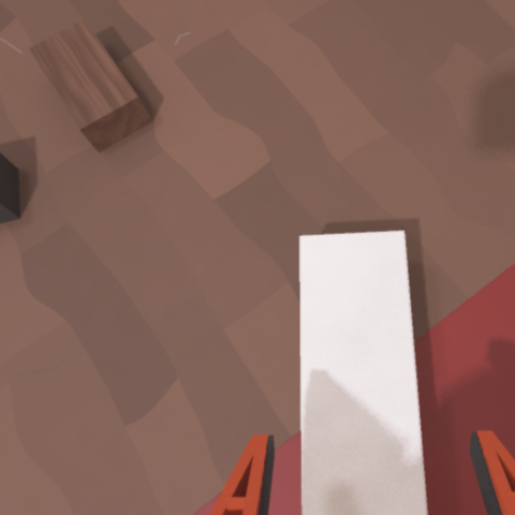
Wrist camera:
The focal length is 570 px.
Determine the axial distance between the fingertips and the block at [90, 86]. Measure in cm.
15.4
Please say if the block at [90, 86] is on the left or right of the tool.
left
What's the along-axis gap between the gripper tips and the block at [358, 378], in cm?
4.1
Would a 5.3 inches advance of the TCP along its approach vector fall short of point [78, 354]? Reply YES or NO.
NO
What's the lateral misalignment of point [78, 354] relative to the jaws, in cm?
11.3 left
